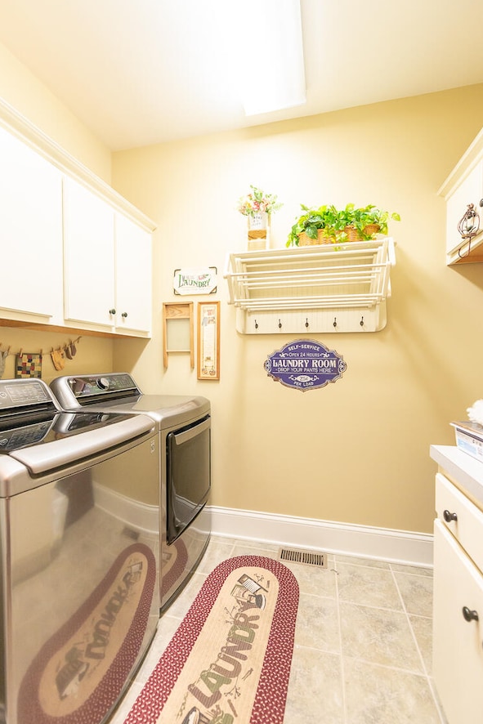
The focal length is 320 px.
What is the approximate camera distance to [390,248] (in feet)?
5.44

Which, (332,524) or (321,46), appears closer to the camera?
(321,46)

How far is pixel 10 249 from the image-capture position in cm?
124

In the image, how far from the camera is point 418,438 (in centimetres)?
190

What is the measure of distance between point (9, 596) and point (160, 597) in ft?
3.03

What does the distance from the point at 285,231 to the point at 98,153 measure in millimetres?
1427

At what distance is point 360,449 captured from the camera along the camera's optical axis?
6.50 feet

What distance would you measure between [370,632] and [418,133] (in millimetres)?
2596

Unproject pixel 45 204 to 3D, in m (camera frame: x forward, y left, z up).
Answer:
(1.42, 0.87, 0.69)

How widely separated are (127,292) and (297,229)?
3.58 feet

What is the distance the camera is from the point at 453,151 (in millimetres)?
1869

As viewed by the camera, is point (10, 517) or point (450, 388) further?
point (450, 388)

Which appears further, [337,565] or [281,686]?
[337,565]

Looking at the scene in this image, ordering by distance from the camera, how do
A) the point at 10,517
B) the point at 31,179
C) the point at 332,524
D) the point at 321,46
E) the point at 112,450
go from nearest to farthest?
1. the point at 10,517
2. the point at 112,450
3. the point at 31,179
4. the point at 321,46
5. the point at 332,524

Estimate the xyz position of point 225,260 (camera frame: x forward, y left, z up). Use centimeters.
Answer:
(192, 9, 60)

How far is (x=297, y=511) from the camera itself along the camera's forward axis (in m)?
2.07

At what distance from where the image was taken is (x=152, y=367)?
2.31 m

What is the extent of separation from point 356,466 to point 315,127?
212cm

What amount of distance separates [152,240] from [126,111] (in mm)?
745

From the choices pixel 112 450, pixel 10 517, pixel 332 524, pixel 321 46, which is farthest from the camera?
pixel 332 524

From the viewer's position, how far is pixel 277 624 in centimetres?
142

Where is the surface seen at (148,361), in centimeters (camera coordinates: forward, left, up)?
(232, 68, 0)

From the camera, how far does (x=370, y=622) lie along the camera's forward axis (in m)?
1.46
